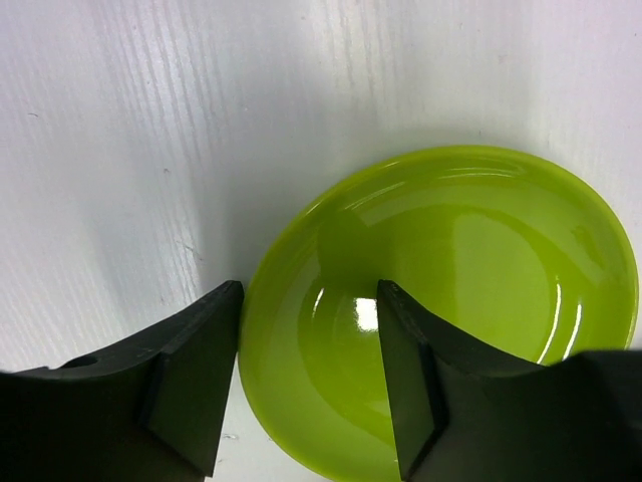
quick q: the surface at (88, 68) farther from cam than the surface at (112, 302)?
No

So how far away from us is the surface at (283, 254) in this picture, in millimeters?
137

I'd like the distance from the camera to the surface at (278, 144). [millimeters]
127

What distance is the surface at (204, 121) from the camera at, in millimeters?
123

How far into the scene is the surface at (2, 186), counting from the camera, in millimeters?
125

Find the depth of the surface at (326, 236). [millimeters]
137

